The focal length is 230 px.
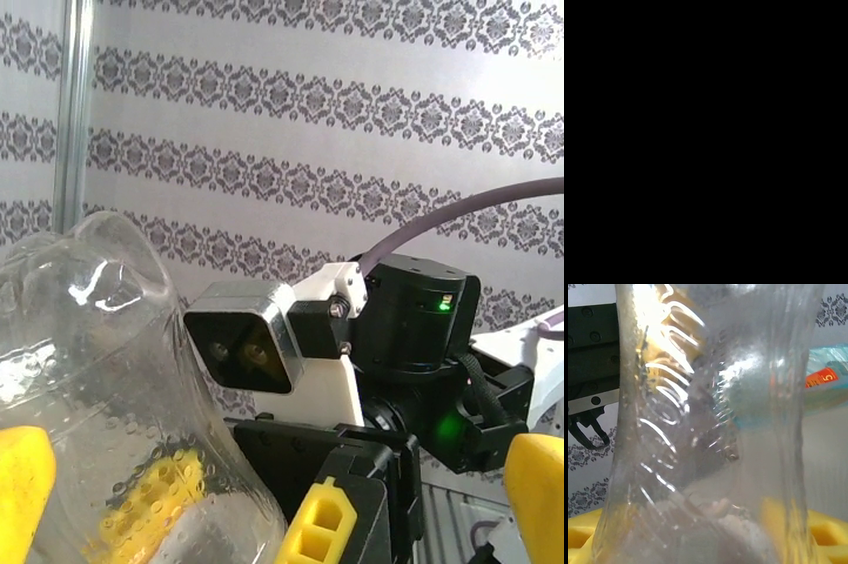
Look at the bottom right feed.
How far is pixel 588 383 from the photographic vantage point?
0.474 ft

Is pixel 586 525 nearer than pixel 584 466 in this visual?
Yes

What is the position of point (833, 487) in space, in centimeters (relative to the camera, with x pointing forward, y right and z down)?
(36.9, 19.8, 10.0)

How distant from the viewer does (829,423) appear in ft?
1.00

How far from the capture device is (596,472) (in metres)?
0.64

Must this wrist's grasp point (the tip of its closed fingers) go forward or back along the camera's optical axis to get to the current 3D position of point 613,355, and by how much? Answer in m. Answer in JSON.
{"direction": "forward", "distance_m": 0.054}

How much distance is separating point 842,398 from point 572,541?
12.08 inches

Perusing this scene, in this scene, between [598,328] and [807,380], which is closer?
[598,328]

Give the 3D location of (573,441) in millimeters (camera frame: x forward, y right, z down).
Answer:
(590, -357, 46)

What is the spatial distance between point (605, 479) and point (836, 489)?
1.917 ft

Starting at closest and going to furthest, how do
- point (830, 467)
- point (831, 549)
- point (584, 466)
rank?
point (831, 549)
point (830, 467)
point (584, 466)

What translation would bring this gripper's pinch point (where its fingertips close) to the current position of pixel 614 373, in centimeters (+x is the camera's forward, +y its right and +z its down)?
(5.6, -5.8, -7.0)

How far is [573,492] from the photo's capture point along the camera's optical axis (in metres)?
0.63

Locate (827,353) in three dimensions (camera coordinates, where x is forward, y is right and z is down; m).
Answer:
(0.463, 0.236, -0.139)

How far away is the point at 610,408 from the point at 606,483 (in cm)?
22.9

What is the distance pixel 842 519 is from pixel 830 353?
31.2cm

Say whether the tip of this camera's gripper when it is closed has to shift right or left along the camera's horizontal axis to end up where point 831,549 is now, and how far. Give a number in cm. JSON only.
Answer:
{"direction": "right", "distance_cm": 3.5}

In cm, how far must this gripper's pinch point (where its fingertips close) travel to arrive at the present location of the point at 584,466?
63.7

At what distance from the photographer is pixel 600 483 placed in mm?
656

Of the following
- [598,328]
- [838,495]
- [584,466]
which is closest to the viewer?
[598,328]

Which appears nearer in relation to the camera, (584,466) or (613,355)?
(613,355)

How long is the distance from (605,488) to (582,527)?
0.68 metres

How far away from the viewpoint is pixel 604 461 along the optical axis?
2.102 ft

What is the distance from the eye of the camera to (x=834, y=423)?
30.7 centimetres

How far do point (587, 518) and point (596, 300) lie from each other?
0.57m

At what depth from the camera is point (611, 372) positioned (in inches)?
5.81

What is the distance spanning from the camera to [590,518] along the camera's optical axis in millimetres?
73
